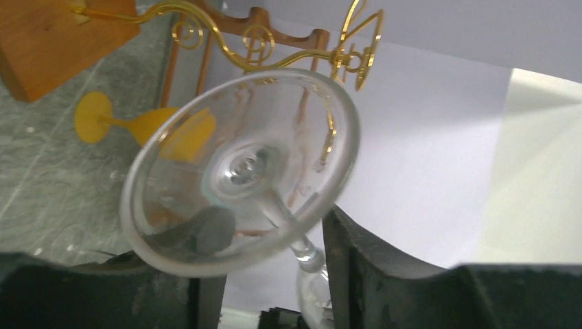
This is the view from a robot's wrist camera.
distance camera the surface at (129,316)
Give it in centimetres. 5.6 cm
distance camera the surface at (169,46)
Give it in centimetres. 58.3 cm
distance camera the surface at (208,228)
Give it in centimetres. 10.1 cm
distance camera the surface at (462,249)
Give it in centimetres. 85.8 cm
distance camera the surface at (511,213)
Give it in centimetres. 93.9 cm
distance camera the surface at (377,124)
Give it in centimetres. 86.8 cm
